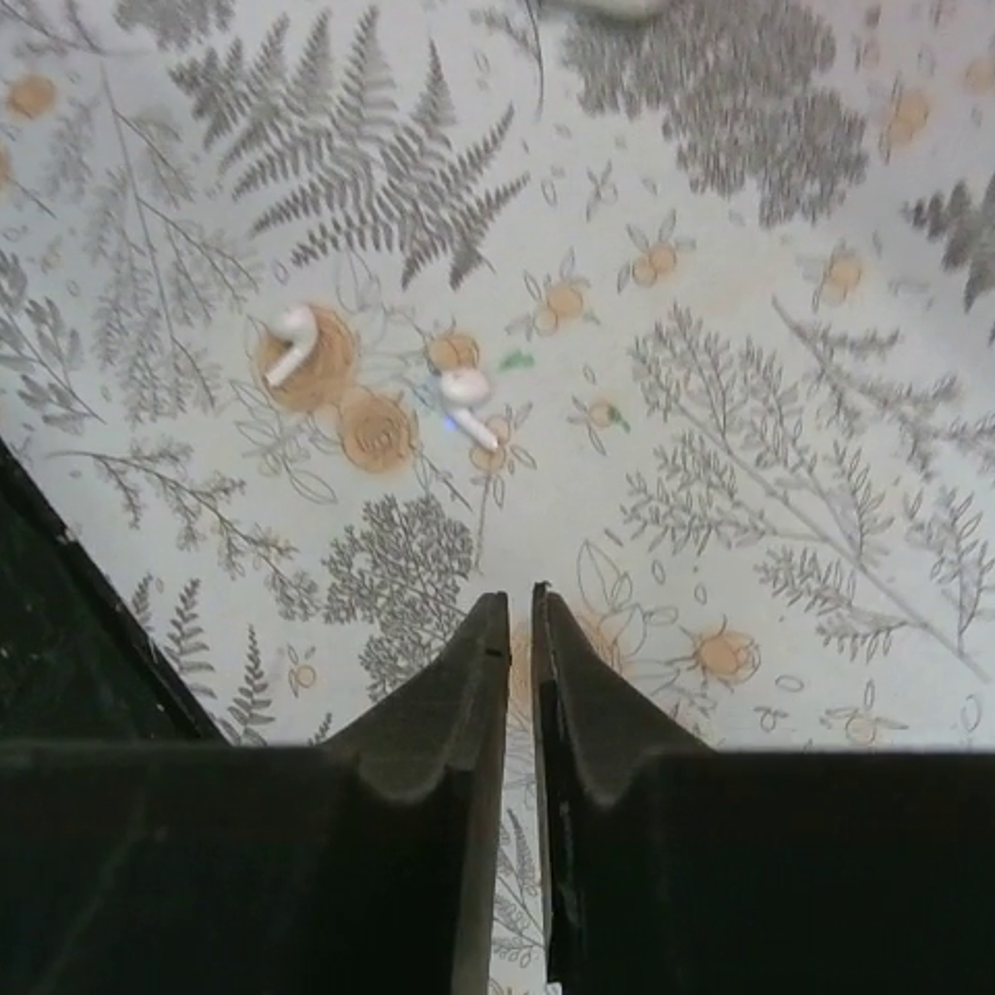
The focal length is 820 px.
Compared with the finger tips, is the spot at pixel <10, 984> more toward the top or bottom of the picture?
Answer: The spot at pixel <10, 984> is closer to the bottom edge than the finger tips.
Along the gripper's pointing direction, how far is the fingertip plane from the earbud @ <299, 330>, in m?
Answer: Close to 0.157 metres.
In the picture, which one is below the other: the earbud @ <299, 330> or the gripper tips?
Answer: In the picture, the gripper tips are below the earbud @ <299, 330>.
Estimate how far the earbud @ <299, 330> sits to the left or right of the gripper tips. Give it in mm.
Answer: Roughly 82 millimetres to the left for the earbud @ <299, 330>.
